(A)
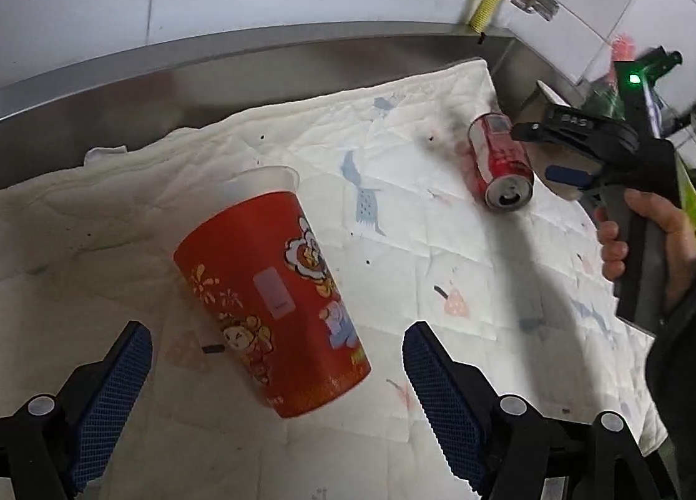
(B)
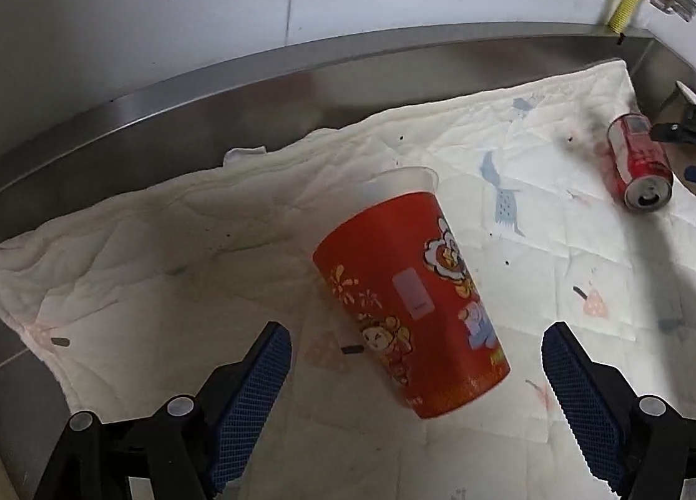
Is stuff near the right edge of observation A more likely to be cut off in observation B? Yes
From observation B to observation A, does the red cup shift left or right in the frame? Left
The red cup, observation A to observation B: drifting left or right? Right
